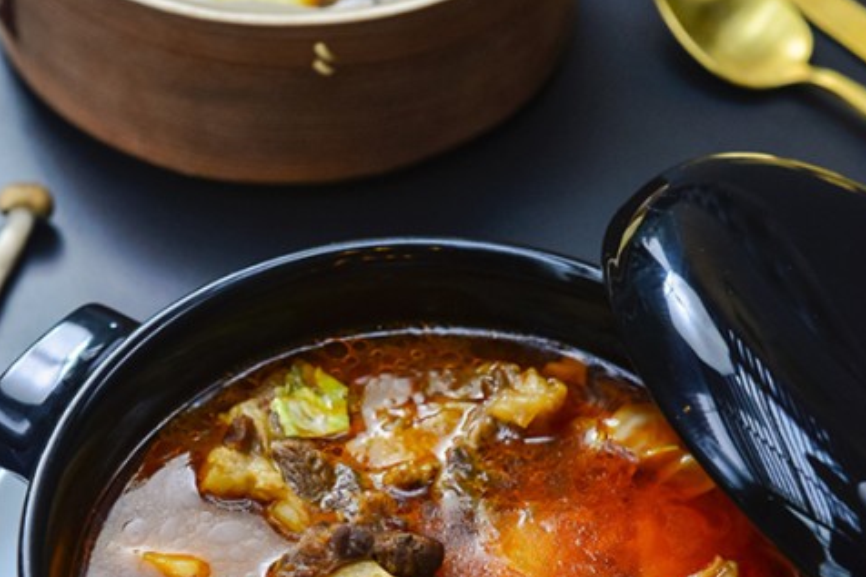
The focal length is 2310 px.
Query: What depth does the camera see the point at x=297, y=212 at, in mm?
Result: approximately 845 mm
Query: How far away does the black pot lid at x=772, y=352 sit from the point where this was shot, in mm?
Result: approximately 560 mm
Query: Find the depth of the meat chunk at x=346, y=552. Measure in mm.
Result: approximately 591 mm
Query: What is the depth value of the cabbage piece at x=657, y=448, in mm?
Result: approximately 635 mm
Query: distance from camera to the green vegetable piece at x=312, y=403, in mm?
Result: approximately 647 mm
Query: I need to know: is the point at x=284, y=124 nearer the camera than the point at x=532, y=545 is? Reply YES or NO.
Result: NO
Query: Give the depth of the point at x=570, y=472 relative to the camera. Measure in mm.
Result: approximately 637 mm
